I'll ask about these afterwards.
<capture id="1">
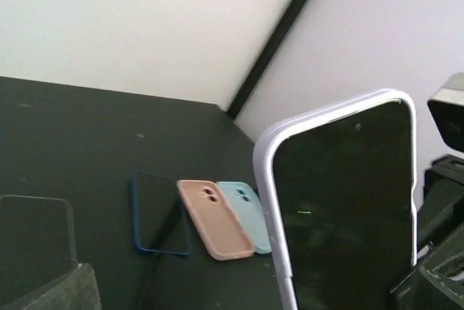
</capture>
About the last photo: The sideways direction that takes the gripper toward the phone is right.
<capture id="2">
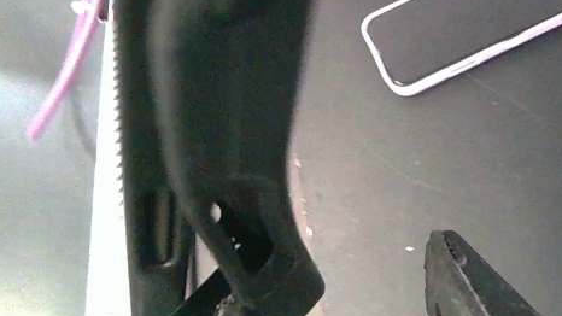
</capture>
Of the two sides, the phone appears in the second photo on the right.
